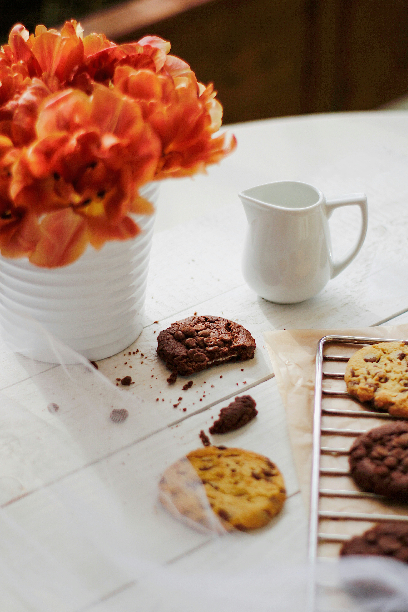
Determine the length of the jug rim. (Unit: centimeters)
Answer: around 6.7 centimetres
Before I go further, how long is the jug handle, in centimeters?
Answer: I'd put the jug handle at 6.5 centimetres.
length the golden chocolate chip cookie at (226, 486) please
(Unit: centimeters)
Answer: Maybe 8.1 centimetres.
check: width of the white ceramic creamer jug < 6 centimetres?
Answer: no
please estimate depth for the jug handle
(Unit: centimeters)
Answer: About 68.5 centimetres.
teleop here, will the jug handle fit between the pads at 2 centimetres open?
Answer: no
